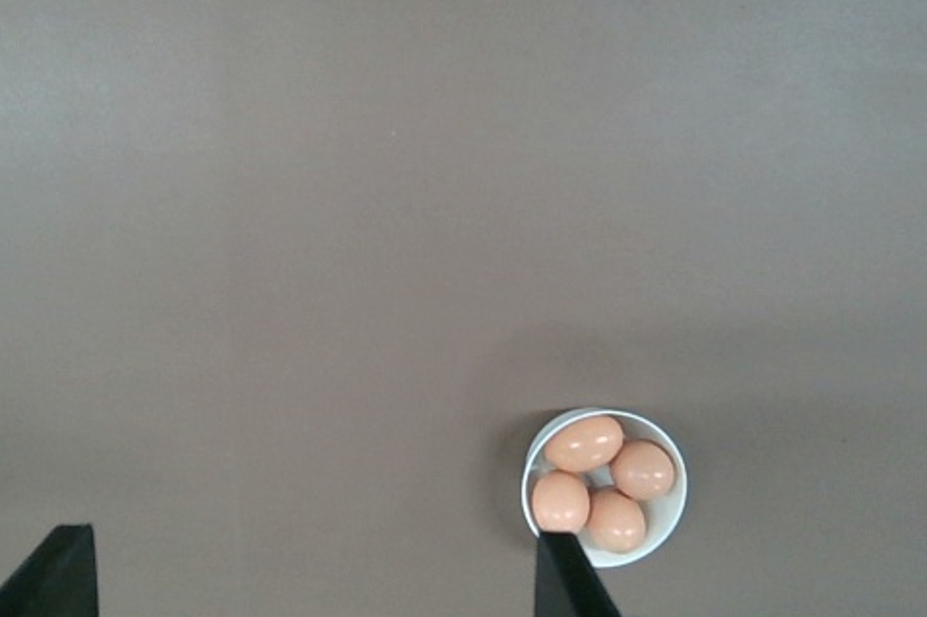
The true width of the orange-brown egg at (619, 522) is 1.6 inches.
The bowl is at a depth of 21.7 inches.
